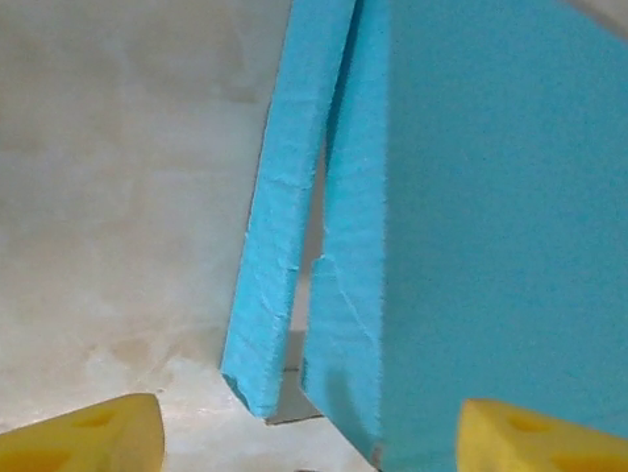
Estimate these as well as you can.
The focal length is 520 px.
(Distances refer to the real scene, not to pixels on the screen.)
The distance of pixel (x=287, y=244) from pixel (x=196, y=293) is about 3.6 cm.
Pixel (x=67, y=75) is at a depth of 11.7 cm.
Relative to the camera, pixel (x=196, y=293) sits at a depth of 14.8 cm.
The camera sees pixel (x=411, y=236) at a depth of 13.1 cm.
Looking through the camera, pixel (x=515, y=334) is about 16.1 cm away.
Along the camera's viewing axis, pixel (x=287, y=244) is 12.9 cm out.
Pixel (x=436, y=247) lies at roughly 13.7 cm from the camera.
